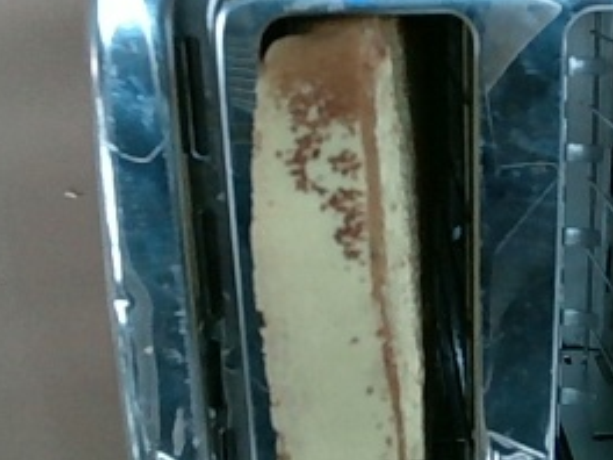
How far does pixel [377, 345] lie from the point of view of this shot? 130 mm
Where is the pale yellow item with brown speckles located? It is in a slot of the shiny metal appliance.
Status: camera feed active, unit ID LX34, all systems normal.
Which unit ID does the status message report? LX34
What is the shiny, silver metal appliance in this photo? It is a toaster.
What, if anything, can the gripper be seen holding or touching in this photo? Nothing visible
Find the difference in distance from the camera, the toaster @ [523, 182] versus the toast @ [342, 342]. 26 mm
